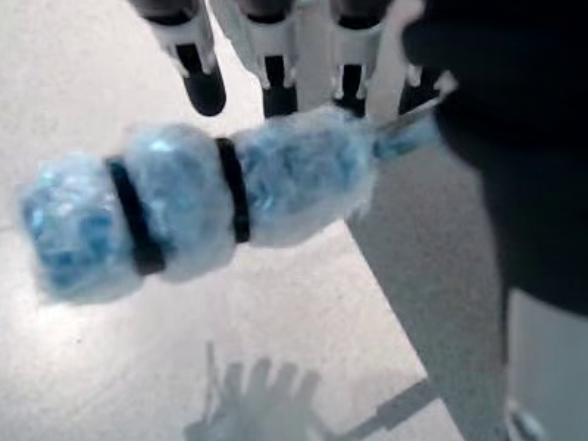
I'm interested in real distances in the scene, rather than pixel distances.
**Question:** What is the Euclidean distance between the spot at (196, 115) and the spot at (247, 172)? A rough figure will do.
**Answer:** 49 centimetres.

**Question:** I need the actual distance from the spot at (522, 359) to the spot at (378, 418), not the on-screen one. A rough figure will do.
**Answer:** 40 centimetres.

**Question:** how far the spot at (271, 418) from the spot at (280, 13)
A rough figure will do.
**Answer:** 37 centimetres.

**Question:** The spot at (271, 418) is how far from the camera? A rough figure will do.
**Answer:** 42 centimetres.

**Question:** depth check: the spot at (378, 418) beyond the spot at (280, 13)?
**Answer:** Yes.

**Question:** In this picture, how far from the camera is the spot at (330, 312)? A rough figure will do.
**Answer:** 49 centimetres.

